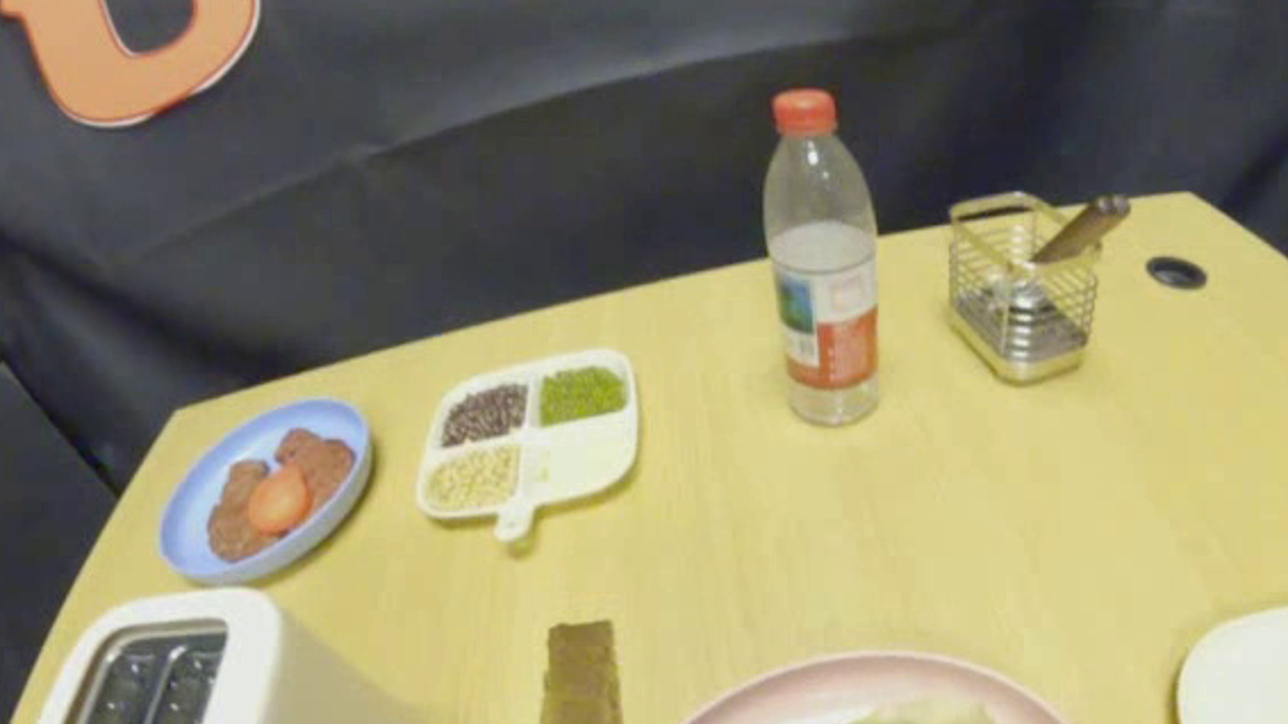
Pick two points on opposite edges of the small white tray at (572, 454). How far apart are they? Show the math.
Physical span ~ 16.6 cm
Edge pixels: (417, 478), (638, 423)
Span in the image = sqrt((638 - 417)**2 + (478 - 423)**2) = 228 px
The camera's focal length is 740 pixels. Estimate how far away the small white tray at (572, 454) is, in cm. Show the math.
Depth = focal length * physical span / span in the image = 740 * 16.6 / 228 = 53.9 cm
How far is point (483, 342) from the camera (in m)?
0.69
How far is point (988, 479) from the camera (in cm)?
40.6
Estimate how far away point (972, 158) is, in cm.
71.2
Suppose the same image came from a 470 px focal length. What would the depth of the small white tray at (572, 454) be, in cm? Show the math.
Depth = focal length * physical span / span in the image = 470 * 16.6 / 228 = 34.2 cm
